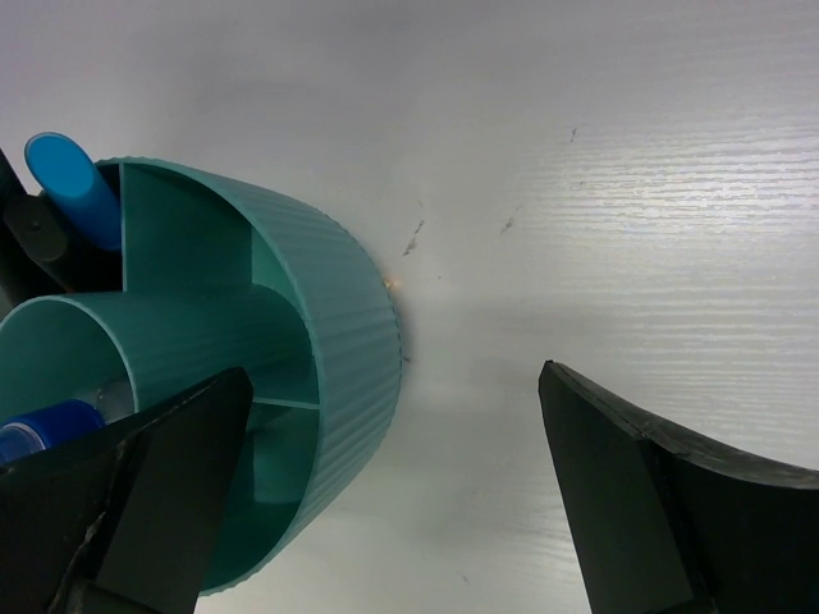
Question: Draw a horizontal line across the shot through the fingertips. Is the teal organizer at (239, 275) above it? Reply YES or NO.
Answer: YES

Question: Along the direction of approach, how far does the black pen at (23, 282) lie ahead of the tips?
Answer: roughly 1.2 inches

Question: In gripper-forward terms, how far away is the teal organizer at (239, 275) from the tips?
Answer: roughly 2.6 inches

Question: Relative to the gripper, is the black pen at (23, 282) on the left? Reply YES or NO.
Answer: YES

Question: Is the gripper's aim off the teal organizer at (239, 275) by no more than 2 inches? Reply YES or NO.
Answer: NO

